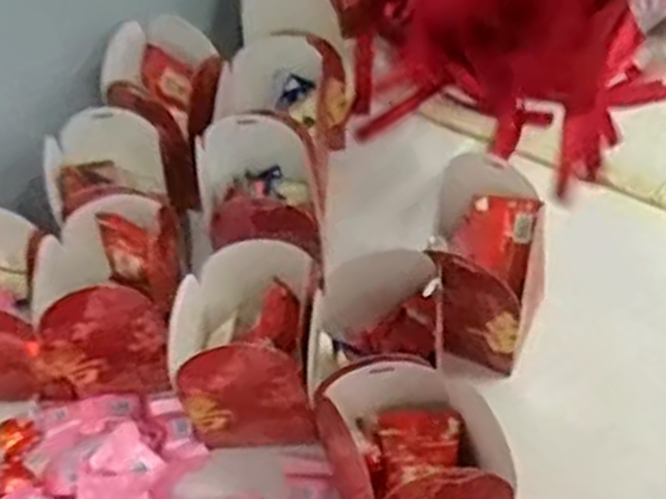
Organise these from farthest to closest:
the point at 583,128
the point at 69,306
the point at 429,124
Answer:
the point at 429,124, the point at 583,128, the point at 69,306

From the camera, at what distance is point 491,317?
0.585 m

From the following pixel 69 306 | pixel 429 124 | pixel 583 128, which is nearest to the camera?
pixel 69 306

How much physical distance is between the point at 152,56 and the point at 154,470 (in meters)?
0.318

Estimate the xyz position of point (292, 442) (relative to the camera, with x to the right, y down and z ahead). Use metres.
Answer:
(-0.026, 0.122, 0.598)

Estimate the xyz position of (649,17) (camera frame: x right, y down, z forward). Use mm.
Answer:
(256, -188, 763)

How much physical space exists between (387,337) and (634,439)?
0.588 ft

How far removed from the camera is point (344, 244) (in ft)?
2.374

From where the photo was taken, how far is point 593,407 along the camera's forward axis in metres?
0.626

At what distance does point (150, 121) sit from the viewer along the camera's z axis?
667 millimetres

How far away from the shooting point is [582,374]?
0.638 meters

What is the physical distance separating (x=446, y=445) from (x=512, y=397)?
10.6 centimetres

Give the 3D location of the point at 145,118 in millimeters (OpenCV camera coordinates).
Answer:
(-132, -92, 664)

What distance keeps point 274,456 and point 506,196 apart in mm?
226

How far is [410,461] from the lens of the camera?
0.537 metres

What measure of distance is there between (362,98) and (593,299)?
0.274 metres

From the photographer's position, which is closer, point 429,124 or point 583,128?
point 583,128

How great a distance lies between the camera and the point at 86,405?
63.0 cm

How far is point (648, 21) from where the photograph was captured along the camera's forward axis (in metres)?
0.765

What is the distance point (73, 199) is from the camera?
25.41 inches

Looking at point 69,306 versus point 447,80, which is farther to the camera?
point 447,80

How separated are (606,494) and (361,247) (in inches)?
9.98

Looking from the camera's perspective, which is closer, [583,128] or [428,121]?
[583,128]
